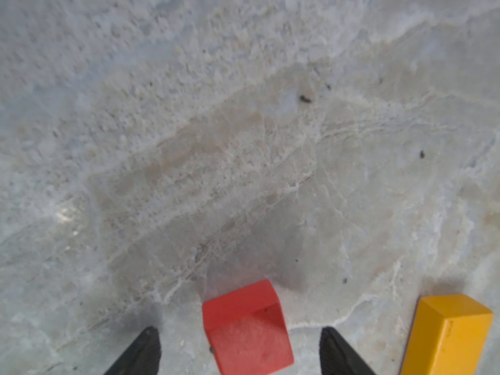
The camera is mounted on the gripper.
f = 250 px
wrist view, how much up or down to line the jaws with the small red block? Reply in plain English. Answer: I'd say 0.4 centimetres down.
